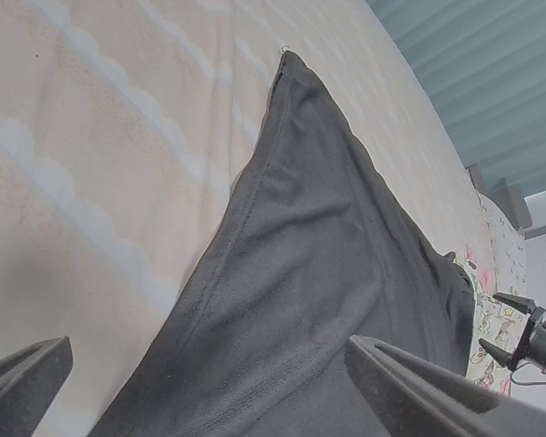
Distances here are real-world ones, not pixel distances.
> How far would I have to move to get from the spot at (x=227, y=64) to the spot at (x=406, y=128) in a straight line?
Roughly 53.6 centimetres
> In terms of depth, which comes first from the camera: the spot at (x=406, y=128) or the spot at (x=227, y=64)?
The spot at (x=227, y=64)
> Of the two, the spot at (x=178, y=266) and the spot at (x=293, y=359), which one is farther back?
The spot at (x=293, y=359)
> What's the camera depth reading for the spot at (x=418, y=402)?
Roughly 6.7 centimetres
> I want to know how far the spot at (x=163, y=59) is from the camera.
Roughly 18.5 centimetres
